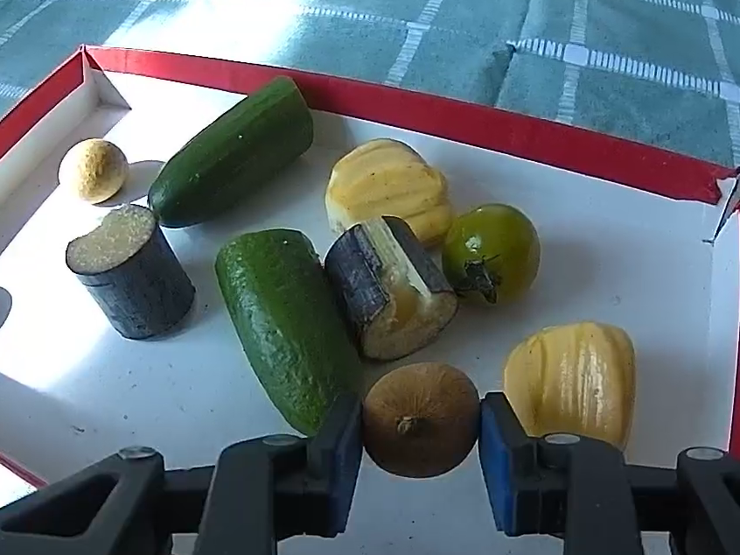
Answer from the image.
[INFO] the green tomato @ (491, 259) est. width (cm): 3.2
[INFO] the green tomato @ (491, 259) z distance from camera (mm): 211
